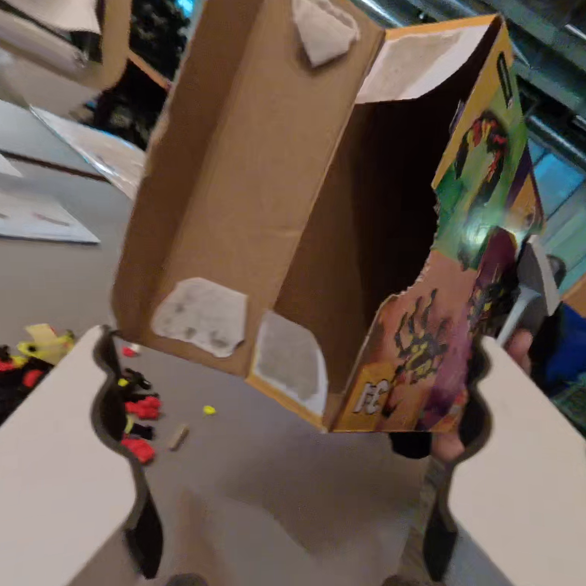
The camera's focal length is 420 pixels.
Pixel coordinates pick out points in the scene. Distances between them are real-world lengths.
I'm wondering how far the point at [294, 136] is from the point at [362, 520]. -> 30.9 cm
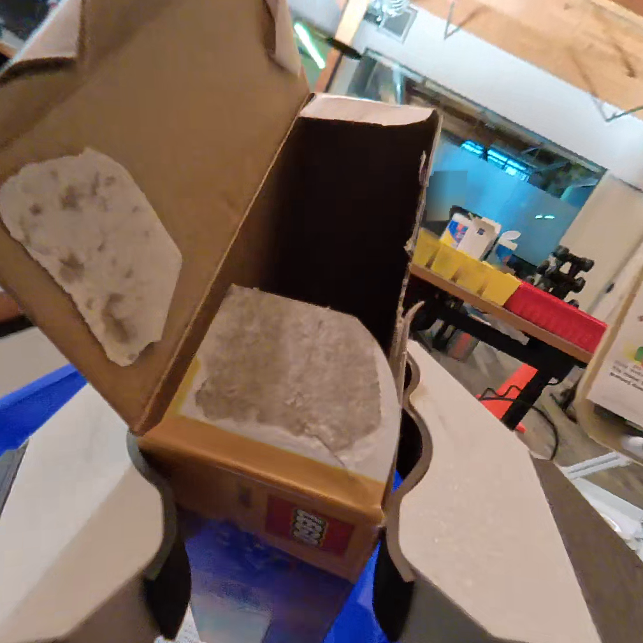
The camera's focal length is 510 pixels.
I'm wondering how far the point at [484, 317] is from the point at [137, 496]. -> 224.3 cm
